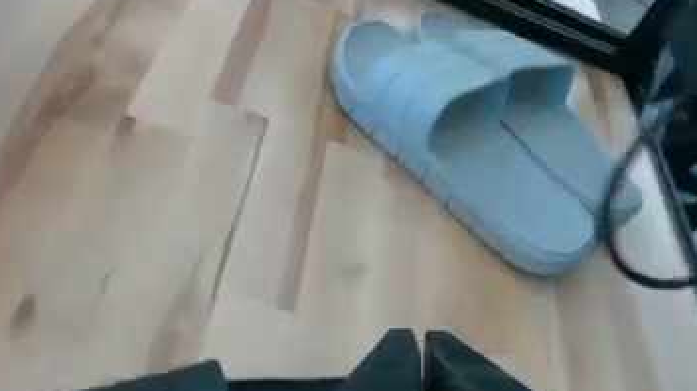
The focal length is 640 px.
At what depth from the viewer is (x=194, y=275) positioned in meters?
0.36

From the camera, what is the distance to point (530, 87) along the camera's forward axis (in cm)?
56.7

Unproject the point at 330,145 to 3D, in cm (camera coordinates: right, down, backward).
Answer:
(-1.3, -3.6, -47.8)

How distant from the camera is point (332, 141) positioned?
48.1 cm

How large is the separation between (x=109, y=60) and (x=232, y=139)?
10.4 cm

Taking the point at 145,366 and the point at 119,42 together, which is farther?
the point at 119,42

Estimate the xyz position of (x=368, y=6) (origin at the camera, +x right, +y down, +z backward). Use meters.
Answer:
(0.020, -0.186, -0.651)

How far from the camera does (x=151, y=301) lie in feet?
1.11

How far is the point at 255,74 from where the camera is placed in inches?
19.90

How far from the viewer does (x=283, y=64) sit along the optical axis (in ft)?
1.73

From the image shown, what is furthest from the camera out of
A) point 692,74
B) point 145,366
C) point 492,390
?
point 692,74

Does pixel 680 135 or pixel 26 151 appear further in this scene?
pixel 680 135

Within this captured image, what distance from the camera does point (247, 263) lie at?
14.86 inches

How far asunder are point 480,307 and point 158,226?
0.691 feet

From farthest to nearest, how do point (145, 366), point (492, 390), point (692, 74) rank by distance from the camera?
1. point (692, 74)
2. point (145, 366)
3. point (492, 390)

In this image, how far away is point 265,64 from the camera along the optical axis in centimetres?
52.0

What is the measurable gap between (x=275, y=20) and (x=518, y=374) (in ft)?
1.18

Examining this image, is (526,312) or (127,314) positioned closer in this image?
(127,314)

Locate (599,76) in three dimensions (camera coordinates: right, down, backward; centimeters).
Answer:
(29.1, -13.8, -74.6)

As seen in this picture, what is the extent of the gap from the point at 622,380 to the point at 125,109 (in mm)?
378

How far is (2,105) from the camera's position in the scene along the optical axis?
396 millimetres

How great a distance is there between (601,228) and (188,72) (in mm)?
339

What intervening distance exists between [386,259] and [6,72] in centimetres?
27.0
